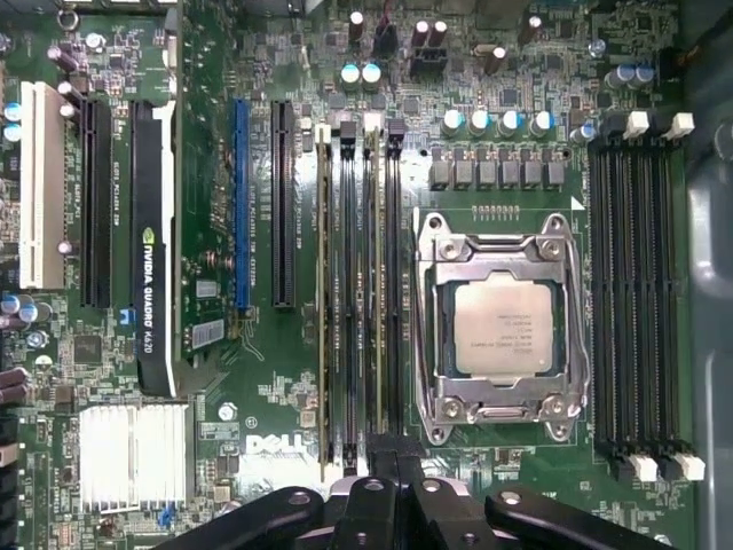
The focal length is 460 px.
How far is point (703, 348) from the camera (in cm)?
20.1
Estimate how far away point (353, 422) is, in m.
0.199
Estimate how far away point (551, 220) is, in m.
0.205
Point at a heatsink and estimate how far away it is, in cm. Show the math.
Position in the image: (135, 449)
Endpoints: (80, 459), (191, 458)
Apparent span = √((191 - 80)² + (459 - 458)²) = 111 px
Real span ≈ 4.4 cm
Depth = focal length × real span / apparent span = 460 × 4.4 / 111 = 18.2 cm
